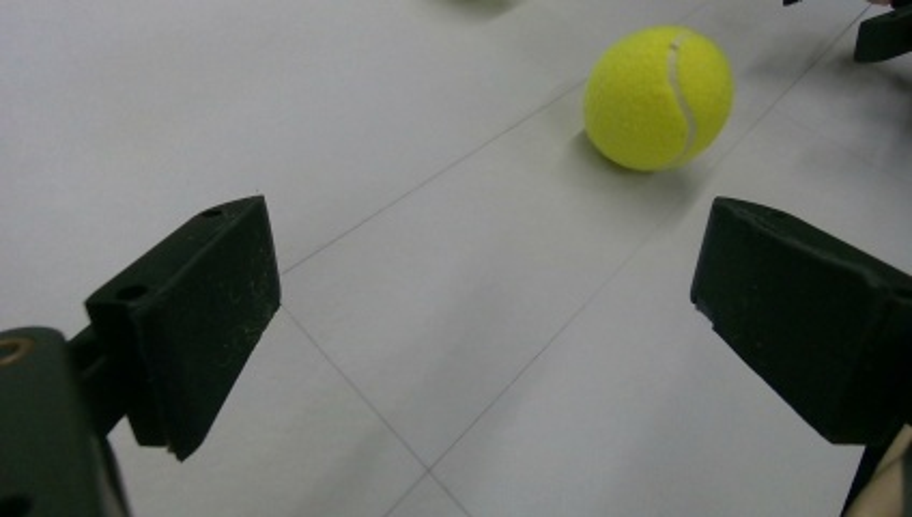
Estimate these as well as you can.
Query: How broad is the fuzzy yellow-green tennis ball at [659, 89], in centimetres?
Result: Probably around 6.2 centimetres.
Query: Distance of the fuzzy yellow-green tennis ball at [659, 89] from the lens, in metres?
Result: The camera is 0.197 metres from the fuzzy yellow-green tennis ball at [659, 89].
